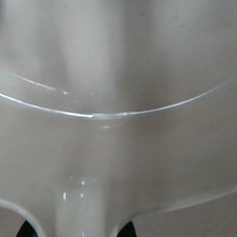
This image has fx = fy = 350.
How far into the scene is the pan at (125,23), counting from the camera? approximately 15.9 cm
How far is the point at (222,165) from where the picture was taken? approximately 13.7 cm
Checking: how far is the point at (126,226) from my camera right now? approximately 13.5 cm
Where along the depth axis is the point at (204,2), counting from the camera? approximately 15.5 cm
What depth would a depth sensor at the camera report for the point at (97,210)? approximately 12.9 cm
